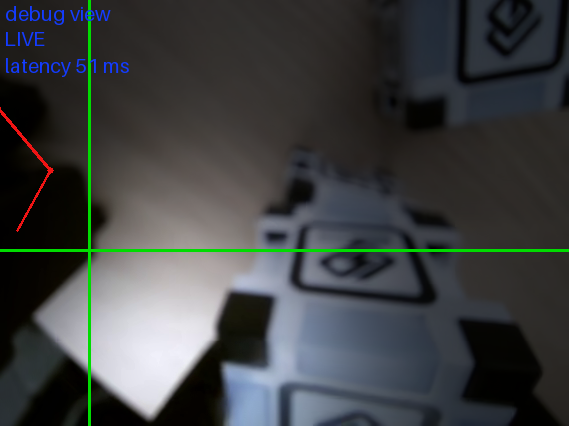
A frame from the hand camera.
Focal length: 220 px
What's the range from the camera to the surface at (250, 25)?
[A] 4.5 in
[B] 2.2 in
[A] 4.5 in
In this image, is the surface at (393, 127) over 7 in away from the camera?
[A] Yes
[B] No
[B] No
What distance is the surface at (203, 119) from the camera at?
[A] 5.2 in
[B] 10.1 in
[A] 5.2 in
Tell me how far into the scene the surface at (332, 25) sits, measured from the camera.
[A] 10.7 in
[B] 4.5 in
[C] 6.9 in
[B] 4.5 in
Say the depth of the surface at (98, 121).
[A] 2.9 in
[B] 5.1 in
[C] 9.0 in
[B] 5.1 in
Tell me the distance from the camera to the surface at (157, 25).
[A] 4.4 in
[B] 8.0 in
[A] 4.4 in
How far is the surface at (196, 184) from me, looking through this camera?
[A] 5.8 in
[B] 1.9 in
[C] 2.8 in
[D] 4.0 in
[A] 5.8 in
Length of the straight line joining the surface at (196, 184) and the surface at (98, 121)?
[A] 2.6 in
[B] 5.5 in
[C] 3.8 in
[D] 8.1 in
[A] 2.6 in
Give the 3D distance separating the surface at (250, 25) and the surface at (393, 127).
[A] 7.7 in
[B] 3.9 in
[B] 3.9 in
